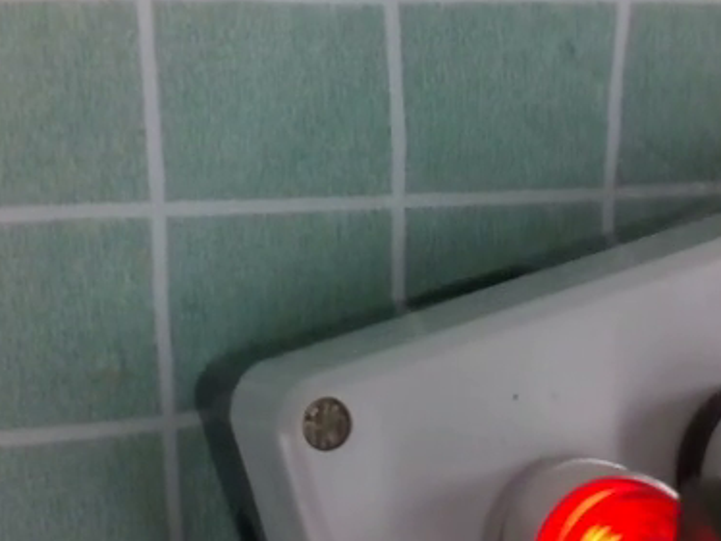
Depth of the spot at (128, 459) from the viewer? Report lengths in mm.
209 millimetres.
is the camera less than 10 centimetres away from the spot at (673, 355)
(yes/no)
No.
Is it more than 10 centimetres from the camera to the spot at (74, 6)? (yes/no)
Yes.
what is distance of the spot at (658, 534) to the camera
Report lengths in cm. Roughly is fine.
15 centimetres.
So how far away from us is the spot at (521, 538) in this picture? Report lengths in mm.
153 millimetres.
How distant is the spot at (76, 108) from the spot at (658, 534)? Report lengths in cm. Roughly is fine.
12 centimetres.
